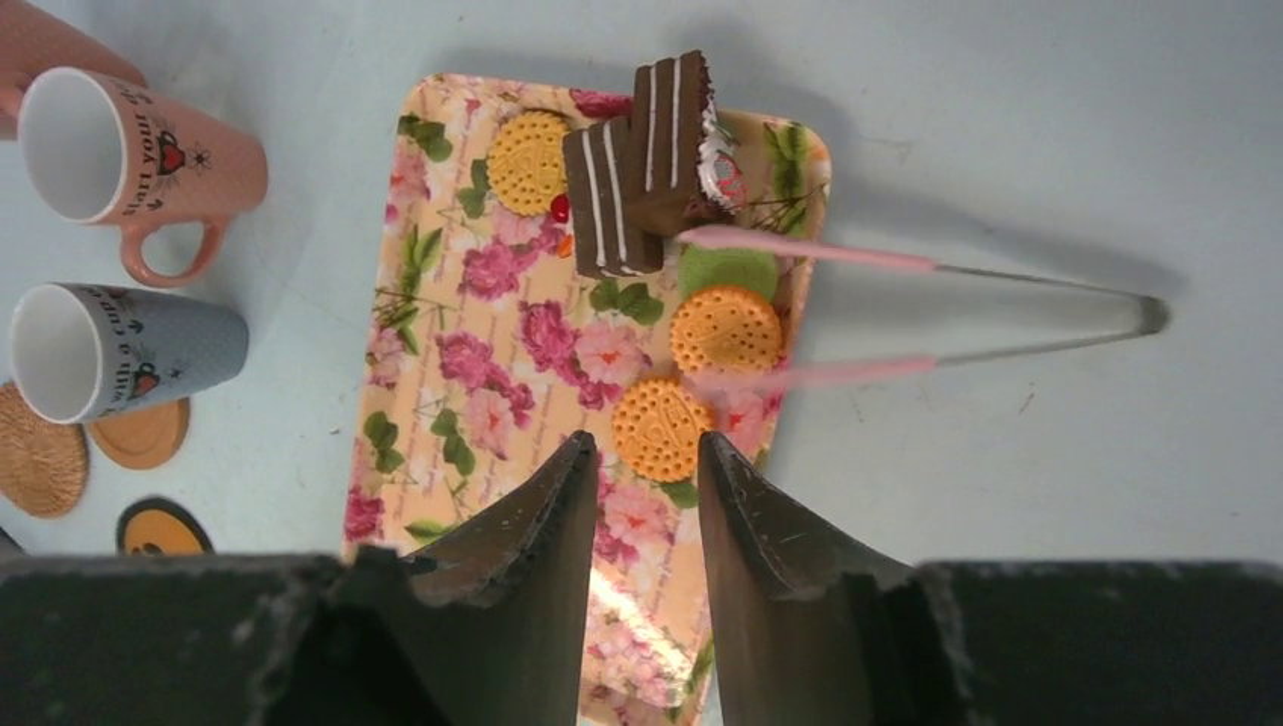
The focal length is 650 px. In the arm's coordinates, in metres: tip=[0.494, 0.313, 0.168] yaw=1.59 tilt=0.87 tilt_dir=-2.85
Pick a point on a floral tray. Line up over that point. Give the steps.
Floral tray: pixel (515, 344)
Where the gripper would land: (748, 385)
Offset right in the image ≈ -0.119 m
Offset up in the image ≈ 0.019 m
Image right, in the arm's axes = (cos(yaw), sin(yaw)) = (cos(1.59), sin(1.59)) = (-0.019, 1.000)
Image up, in the arm's axes = (-sin(yaw), cos(yaw)) = (-1.000, -0.019)
Move = offset right × image right + offset up × image up = -0.119 × (-0.019, 1.000) + 0.019 × (-1.000, -0.019) = (-0.017, -0.119) m
New position = tip + move = (0.494, 0.313) + (-0.017, -0.119) = (0.477, 0.194) m
Distance to move = √((-0.017)² + (-0.119)²) = 0.120 m
Lined up already (within 0.02 m)? 0.120 ≥ 0.02, so no
